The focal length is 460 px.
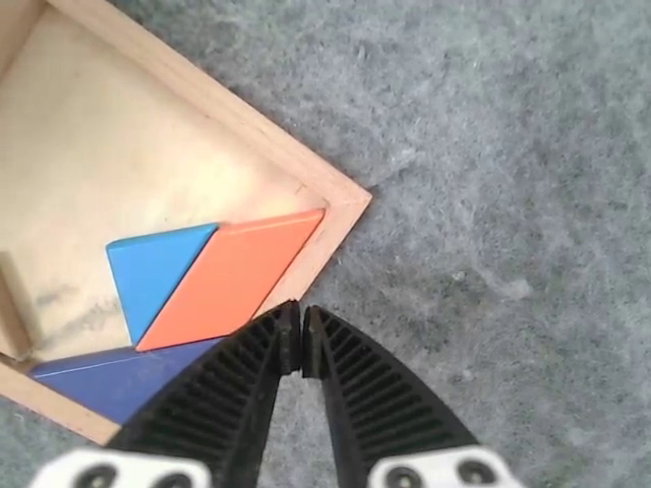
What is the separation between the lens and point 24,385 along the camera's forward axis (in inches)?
5.86

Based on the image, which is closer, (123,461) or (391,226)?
(123,461)

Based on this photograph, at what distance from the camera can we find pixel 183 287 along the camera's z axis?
0.147m

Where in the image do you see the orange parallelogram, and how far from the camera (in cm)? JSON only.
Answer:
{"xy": [232, 277], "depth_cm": 14.9}

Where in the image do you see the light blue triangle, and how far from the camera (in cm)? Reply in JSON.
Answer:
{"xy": [153, 272], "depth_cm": 14.5}

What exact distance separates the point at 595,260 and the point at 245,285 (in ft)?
0.426

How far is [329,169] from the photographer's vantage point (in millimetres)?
148

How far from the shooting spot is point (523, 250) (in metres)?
0.169

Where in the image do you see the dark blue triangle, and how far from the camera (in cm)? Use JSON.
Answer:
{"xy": [131, 375], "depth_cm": 15.2}

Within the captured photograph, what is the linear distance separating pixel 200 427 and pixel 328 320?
0.047 meters

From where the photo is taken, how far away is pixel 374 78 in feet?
0.498

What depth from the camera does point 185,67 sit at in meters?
0.142

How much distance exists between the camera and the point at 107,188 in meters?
0.146

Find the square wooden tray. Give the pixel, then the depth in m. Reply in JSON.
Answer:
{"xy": [219, 101], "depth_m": 0.144}

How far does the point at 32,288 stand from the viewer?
0.149m

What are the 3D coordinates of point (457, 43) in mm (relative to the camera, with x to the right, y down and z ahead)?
(41, -67, 153)

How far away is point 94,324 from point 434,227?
0.121 meters

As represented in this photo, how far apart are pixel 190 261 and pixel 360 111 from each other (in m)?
0.074

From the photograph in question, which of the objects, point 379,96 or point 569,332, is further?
point 569,332

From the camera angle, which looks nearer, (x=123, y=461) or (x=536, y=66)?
(x=123, y=461)

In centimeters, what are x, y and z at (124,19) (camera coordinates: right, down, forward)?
(-6.2, -6.6, 13.5)
